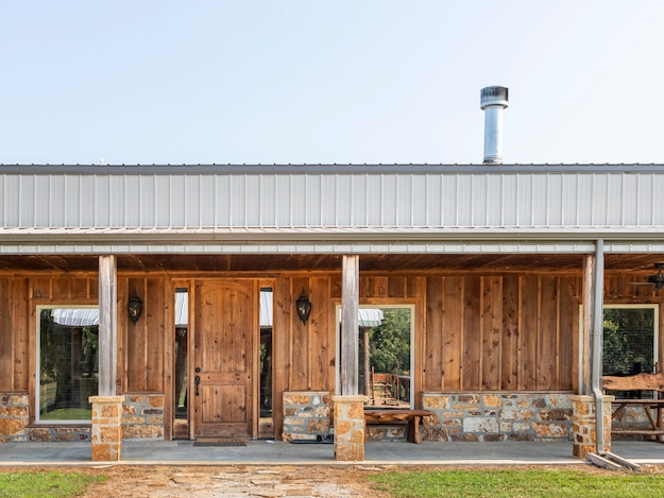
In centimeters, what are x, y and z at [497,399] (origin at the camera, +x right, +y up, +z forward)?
(228, -212, 1060)

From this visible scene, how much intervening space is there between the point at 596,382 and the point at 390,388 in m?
2.83

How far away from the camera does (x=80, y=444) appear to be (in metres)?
9.54

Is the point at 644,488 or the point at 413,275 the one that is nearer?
the point at 644,488

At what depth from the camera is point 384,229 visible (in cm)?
830

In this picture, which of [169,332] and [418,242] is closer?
[418,242]

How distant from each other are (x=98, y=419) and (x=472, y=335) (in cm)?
534

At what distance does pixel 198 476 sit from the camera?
7580mm

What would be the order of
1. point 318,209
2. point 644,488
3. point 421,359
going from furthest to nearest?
point 421,359, point 318,209, point 644,488

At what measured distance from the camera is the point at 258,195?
28.9ft

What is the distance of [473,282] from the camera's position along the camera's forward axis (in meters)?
10.8

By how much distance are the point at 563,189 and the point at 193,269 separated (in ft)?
15.6

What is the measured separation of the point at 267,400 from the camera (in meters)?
10.3

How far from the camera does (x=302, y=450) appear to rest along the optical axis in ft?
30.4

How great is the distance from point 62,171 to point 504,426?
6.88 metres

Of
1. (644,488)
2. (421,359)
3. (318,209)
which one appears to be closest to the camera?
(644,488)

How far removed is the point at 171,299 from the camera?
10.1 m

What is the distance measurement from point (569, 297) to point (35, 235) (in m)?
7.35

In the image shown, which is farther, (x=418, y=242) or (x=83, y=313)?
(x=83, y=313)

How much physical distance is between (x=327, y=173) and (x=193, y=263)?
2118 mm

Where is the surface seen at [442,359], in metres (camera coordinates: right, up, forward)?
(1.52, -1.57, 10.61)

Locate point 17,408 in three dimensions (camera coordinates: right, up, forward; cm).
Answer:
(-434, -220, 966)

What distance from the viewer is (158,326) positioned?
1008 centimetres
